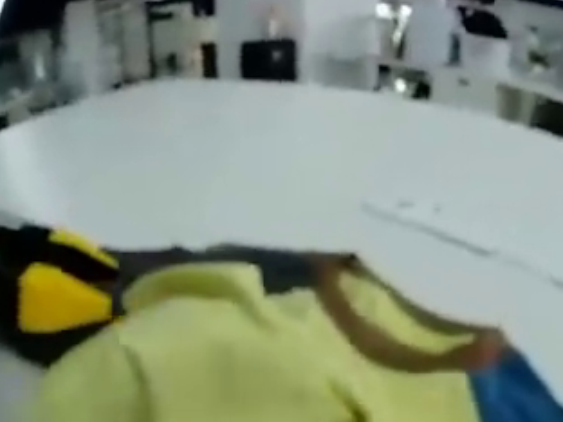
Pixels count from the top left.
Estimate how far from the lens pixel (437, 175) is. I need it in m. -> 0.443 metres
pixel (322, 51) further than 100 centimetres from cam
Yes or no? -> Yes
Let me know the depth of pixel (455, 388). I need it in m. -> 0.164 metres
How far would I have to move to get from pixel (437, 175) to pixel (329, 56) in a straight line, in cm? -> 251.7 centimetres
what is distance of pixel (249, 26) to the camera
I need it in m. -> 2.703 metres
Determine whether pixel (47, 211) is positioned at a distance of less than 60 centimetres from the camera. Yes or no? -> Yes
